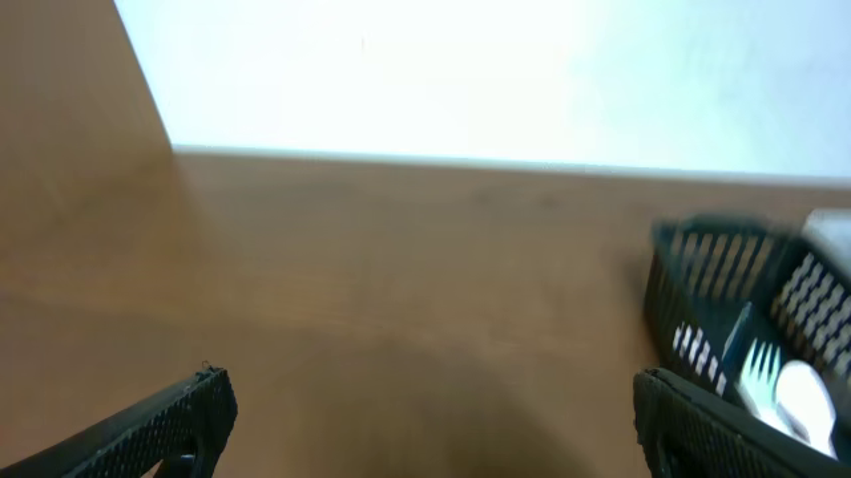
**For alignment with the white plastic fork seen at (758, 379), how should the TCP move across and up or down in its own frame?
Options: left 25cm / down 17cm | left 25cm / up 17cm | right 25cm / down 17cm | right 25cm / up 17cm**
right 25cm / down 17cm

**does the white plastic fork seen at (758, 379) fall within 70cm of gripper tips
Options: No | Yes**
Yes

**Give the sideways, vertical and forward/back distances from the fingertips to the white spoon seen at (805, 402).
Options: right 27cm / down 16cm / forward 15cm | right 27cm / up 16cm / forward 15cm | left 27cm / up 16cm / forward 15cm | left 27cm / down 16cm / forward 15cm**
right 27cm / down 16cm / forward 15cm

